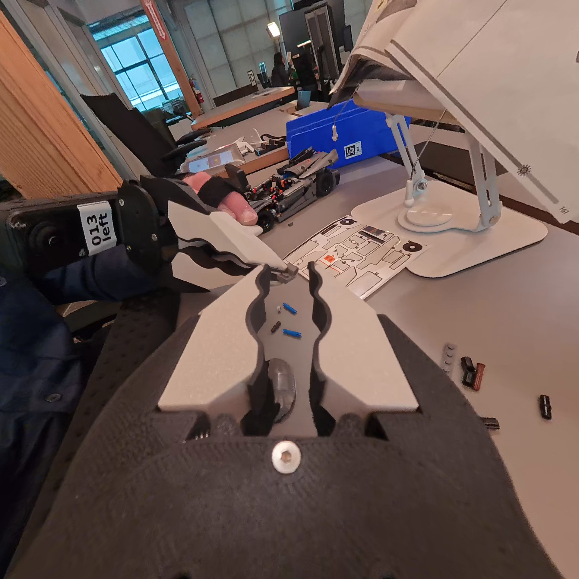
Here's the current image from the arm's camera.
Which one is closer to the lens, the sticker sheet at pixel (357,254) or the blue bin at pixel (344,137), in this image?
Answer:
The closer one is the sticker sheet.
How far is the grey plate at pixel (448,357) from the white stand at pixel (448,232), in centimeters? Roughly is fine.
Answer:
Approximately 20cm.
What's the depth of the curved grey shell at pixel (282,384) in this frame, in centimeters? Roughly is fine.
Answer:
Roughly 23cm from the viewpoint.
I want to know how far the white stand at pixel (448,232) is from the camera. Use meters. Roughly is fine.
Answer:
About 0.33m.
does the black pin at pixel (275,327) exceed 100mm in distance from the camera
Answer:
yes
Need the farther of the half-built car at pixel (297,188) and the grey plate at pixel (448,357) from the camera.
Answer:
The half-built car, I'd say.
